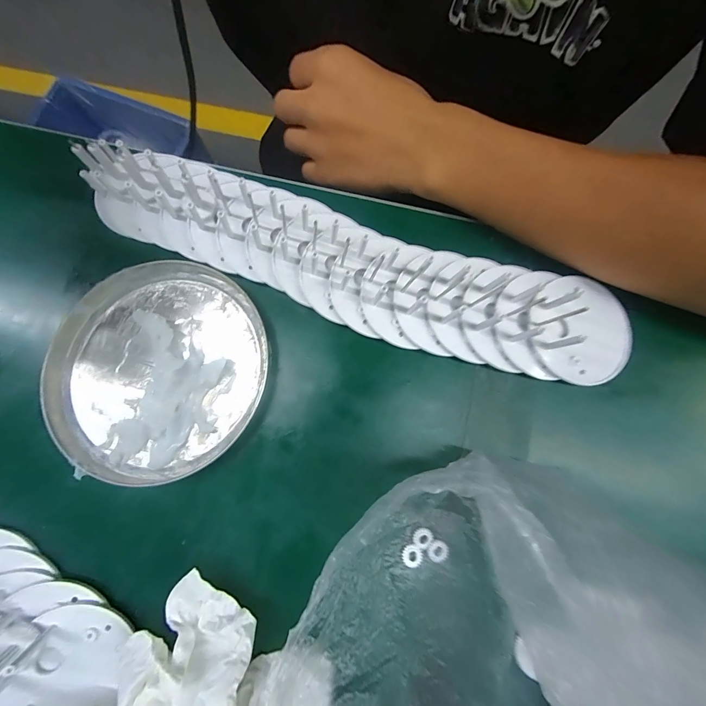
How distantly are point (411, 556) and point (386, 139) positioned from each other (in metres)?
0.24

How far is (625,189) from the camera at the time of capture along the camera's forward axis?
0.15 m

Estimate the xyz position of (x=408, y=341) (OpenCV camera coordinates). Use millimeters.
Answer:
(32, -7, 182)

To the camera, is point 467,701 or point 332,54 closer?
point 467,701

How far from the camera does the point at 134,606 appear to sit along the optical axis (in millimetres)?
157

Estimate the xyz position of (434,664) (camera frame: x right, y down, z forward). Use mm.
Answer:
(39, 151, 151)

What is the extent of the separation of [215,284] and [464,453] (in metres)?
0.18

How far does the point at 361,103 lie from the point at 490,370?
17.7 centimetres

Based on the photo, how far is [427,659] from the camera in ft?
0.50

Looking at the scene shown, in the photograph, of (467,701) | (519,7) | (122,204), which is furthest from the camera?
(122,204)

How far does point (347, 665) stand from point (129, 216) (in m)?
0.28

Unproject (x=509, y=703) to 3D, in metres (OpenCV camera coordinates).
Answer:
(0.071, 0.159, 0.142)

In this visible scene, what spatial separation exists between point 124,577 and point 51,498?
0.210 ft

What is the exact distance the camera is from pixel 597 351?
180 millimetres

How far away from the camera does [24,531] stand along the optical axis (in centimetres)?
16.9

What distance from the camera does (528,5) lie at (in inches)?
6.55

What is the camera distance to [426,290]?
185 millimetres

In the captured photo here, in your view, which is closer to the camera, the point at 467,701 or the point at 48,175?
the point at 467,701

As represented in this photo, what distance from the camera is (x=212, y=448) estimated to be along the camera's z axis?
177 millimetres

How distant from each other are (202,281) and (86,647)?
0.641 ft

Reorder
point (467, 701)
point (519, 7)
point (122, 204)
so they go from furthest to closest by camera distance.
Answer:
point (122, 204) → point (519, 7) → point (467, 701)

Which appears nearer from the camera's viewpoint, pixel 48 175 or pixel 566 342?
pixel 566 342

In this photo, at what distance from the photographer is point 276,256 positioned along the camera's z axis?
19.0 cm
